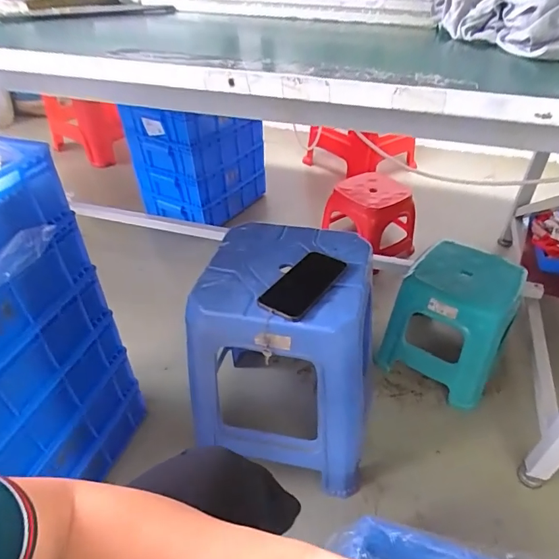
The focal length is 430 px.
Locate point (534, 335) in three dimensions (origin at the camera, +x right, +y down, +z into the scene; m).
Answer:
(0.638, 0.144, 1.019)

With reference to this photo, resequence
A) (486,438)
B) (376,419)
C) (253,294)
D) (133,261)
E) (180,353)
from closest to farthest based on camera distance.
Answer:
(253,294) → (486,438) → (376,419) → (180,353) → (133,261)

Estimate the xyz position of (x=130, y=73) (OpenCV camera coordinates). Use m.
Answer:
(-0.154, -0.212, 0.490)

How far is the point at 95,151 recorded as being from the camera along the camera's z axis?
223.3 centimetres

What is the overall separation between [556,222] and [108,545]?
1.302 metres

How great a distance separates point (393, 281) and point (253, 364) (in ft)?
1.934

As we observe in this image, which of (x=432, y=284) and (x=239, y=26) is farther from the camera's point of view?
(x=432, y=284)

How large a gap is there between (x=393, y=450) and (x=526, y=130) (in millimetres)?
713

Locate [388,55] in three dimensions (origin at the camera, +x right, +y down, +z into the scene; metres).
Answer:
(0.167, -0.330, 0.677)

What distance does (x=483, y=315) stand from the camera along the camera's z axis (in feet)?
2.869

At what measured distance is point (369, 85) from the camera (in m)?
0.404

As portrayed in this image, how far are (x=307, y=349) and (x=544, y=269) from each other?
0.849 meters

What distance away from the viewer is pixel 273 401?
107.7 cm

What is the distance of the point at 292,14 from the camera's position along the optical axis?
0.713 m

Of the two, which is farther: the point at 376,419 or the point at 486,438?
the point at 376,419

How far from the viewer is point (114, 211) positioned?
4.897 feet

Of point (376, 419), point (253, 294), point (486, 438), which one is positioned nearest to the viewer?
point (253, 294)

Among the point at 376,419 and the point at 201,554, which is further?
the point at 376,419

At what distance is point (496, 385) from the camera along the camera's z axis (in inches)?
42.24

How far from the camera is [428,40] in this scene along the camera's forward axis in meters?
0.629

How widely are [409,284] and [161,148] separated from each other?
99.0 cm

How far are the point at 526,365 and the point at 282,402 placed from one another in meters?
0.617

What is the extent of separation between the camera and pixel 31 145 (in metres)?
0.668
